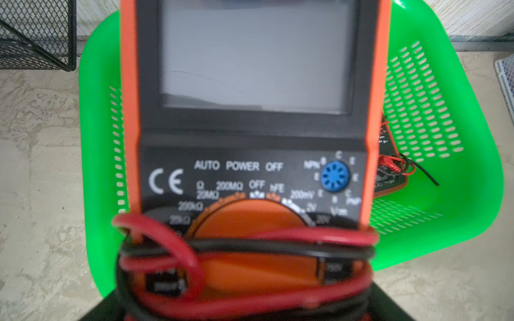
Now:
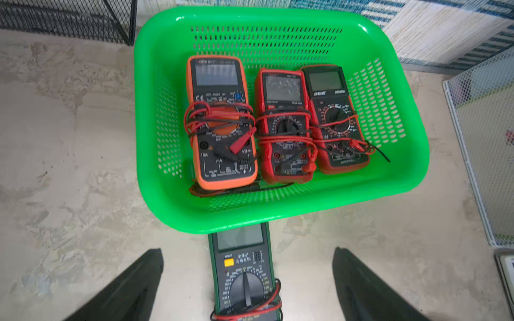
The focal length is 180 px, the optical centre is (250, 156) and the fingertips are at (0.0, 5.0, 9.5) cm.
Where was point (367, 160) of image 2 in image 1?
[404, 182]
